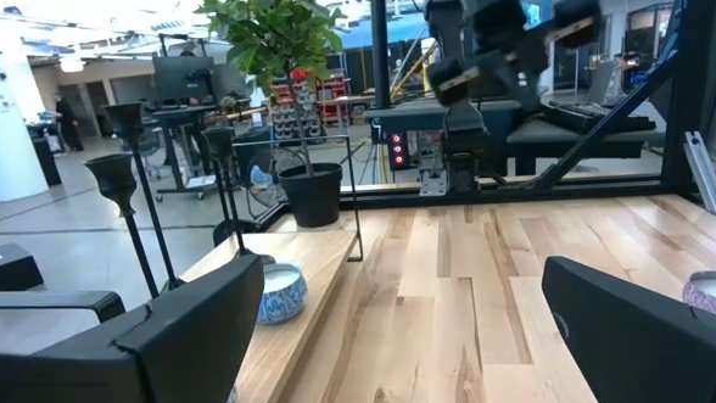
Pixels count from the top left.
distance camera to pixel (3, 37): 370.2 cm.
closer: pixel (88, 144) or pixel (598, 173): Pixel (598, 173).
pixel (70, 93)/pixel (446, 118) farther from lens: Pixel (70, 93).
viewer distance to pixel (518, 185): 69.3 cm.
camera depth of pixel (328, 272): 43.1 cm.
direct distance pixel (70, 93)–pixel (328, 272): 486.4 cm.
